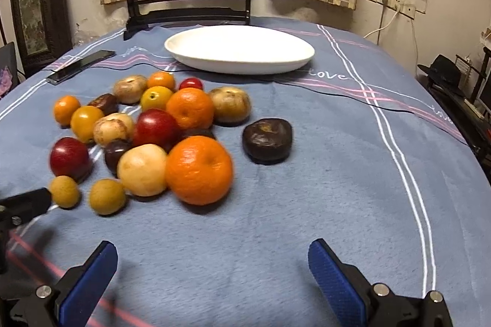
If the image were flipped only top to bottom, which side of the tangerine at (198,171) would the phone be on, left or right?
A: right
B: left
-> B
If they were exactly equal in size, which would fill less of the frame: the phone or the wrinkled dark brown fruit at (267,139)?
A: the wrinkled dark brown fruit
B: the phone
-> B
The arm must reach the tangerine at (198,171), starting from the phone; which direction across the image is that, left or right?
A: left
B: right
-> B
